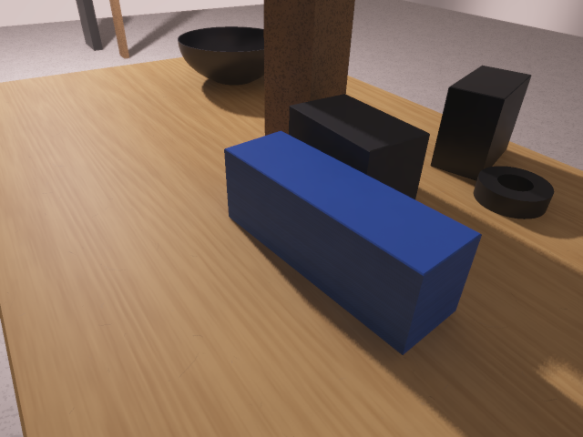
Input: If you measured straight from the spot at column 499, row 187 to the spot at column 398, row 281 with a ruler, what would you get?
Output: 22 centimeters.
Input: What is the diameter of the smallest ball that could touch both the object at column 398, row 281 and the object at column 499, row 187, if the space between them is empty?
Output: 14 centimeters.
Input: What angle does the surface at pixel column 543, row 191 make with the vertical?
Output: 90 deg.
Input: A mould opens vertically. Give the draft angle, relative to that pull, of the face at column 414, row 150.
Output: 0 deg.
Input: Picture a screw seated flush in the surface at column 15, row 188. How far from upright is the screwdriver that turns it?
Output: 0 deg.
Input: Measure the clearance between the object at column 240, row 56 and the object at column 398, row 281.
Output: 28 centimeters.
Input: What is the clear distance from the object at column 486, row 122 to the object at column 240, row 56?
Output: 29 centimeters.
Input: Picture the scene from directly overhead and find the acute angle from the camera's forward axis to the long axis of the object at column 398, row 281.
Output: 41 deg.
